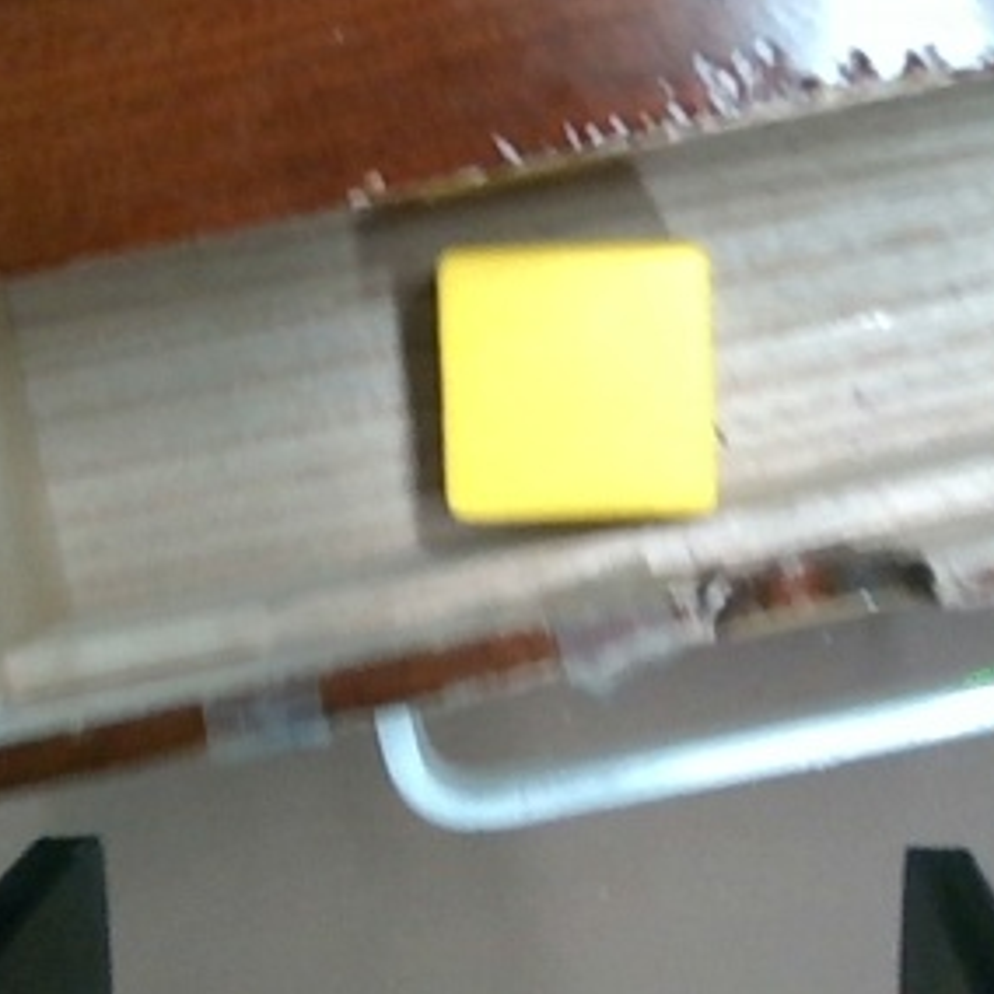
camera-to-handle distance ... 26.6 centimeters
the yellow block_width ... 5.0 centimeters
distance between the handle @ 463,799 and the yellow block @ 579,344 ... 9.3 centimeters
